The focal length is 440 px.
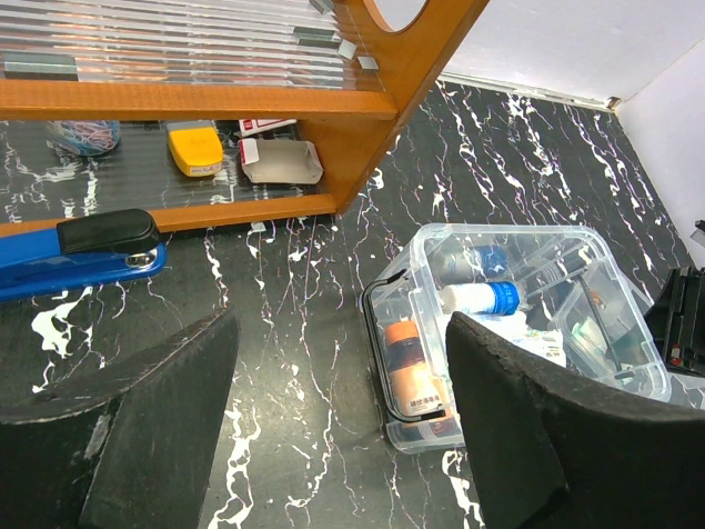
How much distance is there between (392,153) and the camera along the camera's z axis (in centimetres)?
53.3

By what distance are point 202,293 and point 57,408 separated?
0.315 m

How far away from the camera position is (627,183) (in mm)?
707

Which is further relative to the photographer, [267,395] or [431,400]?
[267,395]

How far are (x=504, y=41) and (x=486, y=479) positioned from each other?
0.679 m

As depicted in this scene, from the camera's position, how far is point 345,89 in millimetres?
316

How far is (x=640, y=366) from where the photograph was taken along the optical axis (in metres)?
0.377

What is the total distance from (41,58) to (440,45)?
232mm

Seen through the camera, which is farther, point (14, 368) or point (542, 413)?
point (14, 368)

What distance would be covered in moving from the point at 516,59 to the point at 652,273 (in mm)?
378

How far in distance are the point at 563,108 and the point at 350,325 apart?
0.579 m

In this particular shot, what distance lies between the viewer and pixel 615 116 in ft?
2.604

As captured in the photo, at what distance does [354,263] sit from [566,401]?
14.62 inches

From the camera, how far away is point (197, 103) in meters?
0.258

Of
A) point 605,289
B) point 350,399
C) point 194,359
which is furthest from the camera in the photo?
point 605,289

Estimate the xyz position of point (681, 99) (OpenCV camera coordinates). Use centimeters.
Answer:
(56.3, -28.3, 74.9)

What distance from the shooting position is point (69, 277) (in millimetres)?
327

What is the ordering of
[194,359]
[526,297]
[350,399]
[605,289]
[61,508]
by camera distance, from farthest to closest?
[526,297], [605,289], [350,399], [194,359], [61,508]

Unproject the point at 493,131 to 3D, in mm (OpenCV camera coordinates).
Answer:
(203, -191, 630)

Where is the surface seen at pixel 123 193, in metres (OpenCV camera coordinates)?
(-0.203, -0.063, 0.382)

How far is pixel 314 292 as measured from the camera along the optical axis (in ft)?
1.348

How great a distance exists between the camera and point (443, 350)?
293 mm

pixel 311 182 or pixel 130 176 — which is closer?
pixel 130 176
